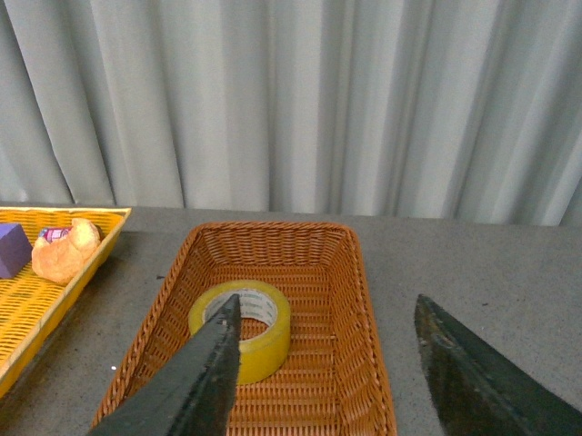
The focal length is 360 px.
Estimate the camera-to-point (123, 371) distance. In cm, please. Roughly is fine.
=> 33 cm
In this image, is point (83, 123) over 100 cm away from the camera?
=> No
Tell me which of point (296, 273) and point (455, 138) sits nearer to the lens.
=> Point (296, 273)
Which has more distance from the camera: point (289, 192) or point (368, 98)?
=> Point (289, 192)
